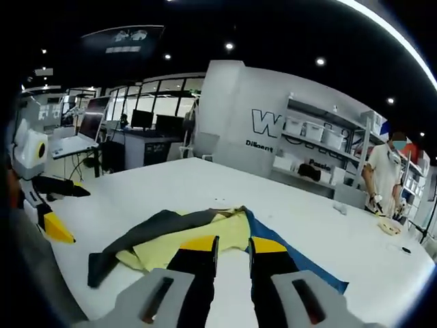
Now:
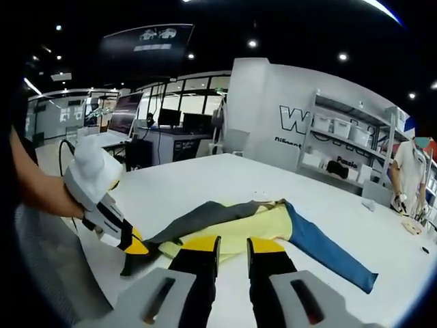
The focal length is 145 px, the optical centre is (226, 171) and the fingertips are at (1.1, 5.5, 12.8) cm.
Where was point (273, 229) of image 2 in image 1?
[229, 239]
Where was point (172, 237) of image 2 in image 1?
[125, 246]
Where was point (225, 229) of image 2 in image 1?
[178, 239]
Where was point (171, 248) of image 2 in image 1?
[126, 256]
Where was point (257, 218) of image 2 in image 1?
[212, 226]
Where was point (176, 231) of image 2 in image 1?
[129, 241]
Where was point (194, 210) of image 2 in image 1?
[149, 219]
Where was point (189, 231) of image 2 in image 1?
[142, 240]
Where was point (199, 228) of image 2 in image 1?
[151, 237]
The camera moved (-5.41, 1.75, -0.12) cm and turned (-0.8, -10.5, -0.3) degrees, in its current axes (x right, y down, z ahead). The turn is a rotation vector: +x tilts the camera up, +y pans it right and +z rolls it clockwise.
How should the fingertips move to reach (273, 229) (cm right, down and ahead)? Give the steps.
Match in image 1: (229, 239)
Lens distortion: too large to triangulate
Depth ~ 35.0 cm
Right of the camera ~ 12.5 cm
Down from the camera ~ 15.6 cm
From the fingertips = (right, down, depth) - fingertips = (12.5, 15.6, 35.0) - (1.1, 5.5, 12.8) = (11.4, 10.1, 22.2) cm
Would the fingertips close on that exact spot? no
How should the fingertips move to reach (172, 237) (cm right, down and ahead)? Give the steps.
Match in image 1: (125, 246)
Lens distortion: too large to triangulate
Depth ~ 24.5 cm
Right of the camera ~ -10.5 cm
Down from the camera ~ 12.7 cm
From the fingertips = (right, down, depth) - fingertips = (-10.5, 12.7, 24.5) - (1.1, 5.5, 12.8) = (-11.6, 7.2, 11.7) cm
Would the fingertips close on that exact spot? no
